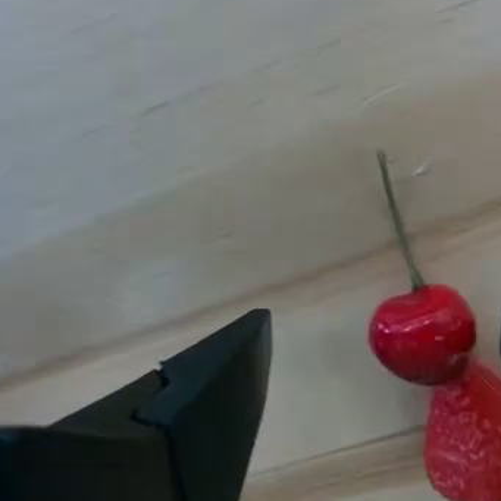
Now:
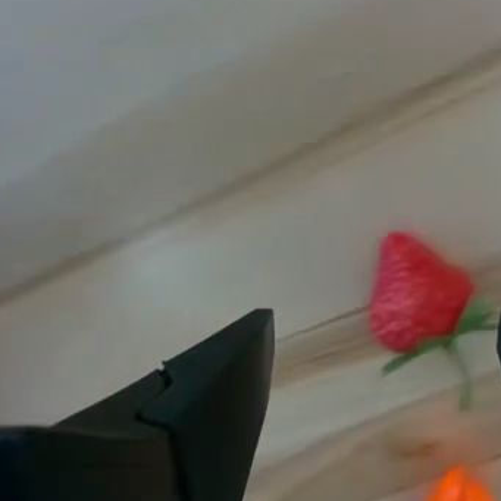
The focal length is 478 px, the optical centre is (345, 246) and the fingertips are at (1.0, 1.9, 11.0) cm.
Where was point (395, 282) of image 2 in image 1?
[455, 427]
